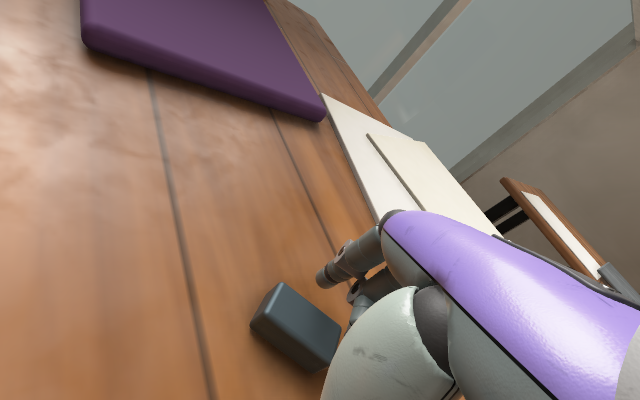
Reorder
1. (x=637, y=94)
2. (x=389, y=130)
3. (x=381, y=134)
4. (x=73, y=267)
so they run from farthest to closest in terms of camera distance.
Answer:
(x=637, y=94) > (x=389, y=130) > (x=381, y=134) > (x=73, y=267)

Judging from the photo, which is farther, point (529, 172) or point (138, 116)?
point (529, 172)

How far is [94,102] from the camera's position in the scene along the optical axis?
0.206 m

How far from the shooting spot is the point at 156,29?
0.863 feet

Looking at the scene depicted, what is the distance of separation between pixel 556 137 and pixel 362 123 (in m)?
2.204

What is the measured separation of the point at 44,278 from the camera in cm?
13.4

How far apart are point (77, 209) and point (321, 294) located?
0.151 m

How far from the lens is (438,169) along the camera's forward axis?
534 mm

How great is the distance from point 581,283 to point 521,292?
0.014m

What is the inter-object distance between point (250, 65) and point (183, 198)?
188 millimetres

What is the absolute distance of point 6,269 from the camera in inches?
5.04

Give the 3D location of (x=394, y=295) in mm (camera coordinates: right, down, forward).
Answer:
(20, 25, 84)

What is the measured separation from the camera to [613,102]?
1882 mm

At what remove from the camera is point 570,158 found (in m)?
2.011

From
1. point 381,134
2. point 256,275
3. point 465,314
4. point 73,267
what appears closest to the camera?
point 465,314

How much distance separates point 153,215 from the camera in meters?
0.182

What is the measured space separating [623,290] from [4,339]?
1466mm

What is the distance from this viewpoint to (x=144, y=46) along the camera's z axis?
0.243 metres

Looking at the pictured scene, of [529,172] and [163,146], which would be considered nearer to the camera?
[163,146]

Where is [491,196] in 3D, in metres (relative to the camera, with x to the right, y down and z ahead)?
(1.261, -0.026, 2.331)

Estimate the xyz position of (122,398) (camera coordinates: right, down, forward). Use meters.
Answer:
(-0.078, 0.078, 0.125)

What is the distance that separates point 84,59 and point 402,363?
276mm

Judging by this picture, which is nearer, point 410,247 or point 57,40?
point 410,247
